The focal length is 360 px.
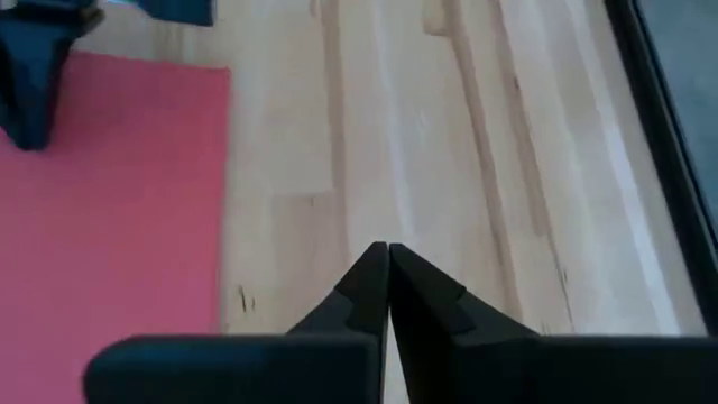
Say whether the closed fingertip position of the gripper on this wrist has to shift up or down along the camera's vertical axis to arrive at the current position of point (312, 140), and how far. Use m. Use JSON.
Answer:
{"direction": "up", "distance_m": 0.061}

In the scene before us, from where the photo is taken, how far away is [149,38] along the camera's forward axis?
0.235 meters

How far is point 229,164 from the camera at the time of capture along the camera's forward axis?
0.752ft

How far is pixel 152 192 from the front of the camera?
21.1 cm

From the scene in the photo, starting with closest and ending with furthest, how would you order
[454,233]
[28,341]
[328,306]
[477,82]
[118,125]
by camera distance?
[328,306]
[28,341]
[118,125]
[454,233]
[477,82]

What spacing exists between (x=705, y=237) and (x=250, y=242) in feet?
1.241

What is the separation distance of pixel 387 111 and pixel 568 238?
17.9 centimetres

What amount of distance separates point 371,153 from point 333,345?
9.13 inches

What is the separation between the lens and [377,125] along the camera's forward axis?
269 millimetres

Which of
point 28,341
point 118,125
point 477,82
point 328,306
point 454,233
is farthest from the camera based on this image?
point 477,82

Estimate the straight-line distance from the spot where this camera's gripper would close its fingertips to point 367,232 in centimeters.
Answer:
13.6

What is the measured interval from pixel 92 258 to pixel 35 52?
0.103 meters

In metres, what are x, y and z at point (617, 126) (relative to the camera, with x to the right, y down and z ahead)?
(0.252, -0.074, 0.349)

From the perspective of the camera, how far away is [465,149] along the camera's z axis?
0.288m

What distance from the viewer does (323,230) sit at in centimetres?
23.6

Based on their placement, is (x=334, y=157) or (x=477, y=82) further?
(x=477, y=82)

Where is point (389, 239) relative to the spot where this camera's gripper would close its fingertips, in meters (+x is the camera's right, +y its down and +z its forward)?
(0.012, 0.006, 0.139)

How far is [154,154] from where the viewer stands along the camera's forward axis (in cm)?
21.7

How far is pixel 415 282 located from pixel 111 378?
5.6 cm

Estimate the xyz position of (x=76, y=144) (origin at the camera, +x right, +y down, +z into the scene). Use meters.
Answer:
(-0.159, -0.034, 0.206)

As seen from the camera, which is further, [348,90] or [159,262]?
[348,90]

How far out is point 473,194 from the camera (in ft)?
0.915

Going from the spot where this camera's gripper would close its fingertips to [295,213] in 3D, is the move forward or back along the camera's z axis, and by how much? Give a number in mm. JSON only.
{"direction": "forward", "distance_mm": 124}

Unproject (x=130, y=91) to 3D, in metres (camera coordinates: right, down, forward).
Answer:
(-0.139, -0.069, 0.222)

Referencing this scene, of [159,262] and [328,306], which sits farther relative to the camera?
[159,262]

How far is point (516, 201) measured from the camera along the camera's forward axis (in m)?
0.289

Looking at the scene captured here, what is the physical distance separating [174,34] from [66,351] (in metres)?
0.198
